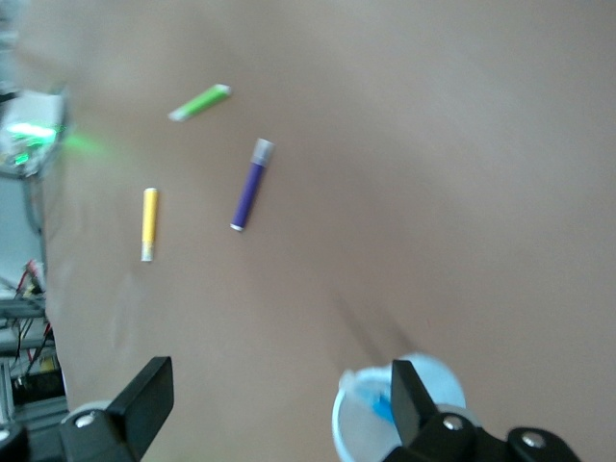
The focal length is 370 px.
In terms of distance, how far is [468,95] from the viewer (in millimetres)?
366

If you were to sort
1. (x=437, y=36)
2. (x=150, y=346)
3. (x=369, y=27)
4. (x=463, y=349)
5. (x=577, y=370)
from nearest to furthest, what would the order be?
(x=577, y=370)
(x=463, y=349)
(x=437, y=36)
(x=369, y=27)
(x=150, y=346)

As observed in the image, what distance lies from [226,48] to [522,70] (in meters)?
0.447

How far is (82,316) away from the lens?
778mm

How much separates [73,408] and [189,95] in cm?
66.6

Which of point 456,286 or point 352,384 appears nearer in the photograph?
point 352,384

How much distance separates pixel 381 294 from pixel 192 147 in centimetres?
41.2

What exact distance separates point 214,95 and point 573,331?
55.4 cm

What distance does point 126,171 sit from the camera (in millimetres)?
742

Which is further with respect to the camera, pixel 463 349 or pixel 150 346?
pixel 150 346

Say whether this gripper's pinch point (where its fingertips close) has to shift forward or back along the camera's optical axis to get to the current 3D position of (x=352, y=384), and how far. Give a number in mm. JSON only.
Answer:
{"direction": "forward", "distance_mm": 135}

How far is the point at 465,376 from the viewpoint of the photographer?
33.8cm

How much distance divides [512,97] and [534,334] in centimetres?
21.3

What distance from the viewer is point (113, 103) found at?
2.663 feet

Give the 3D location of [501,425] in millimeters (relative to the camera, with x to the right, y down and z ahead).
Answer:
(164, 166, 316)

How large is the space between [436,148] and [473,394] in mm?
236

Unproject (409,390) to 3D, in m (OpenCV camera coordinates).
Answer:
(0.033, 0.052, 0.122)

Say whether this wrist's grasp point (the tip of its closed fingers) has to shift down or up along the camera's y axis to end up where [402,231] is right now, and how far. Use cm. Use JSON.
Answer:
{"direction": "up", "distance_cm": 6.1}

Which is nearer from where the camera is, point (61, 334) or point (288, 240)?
point (288, 240)

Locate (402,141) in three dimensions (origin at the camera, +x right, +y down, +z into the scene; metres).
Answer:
(0.100, -0.098, 0.402)

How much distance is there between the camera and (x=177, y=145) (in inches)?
25.53

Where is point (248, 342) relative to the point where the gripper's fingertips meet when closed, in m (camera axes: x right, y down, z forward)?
(-0.071, 0.087, 0.333)

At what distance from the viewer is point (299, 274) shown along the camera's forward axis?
461 mm

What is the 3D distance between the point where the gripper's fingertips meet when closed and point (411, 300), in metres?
0.240

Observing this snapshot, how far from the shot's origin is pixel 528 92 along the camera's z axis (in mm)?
335

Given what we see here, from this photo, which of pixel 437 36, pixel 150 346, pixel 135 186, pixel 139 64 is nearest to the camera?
pixel 437 36

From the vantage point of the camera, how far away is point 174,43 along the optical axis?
2.280 ft
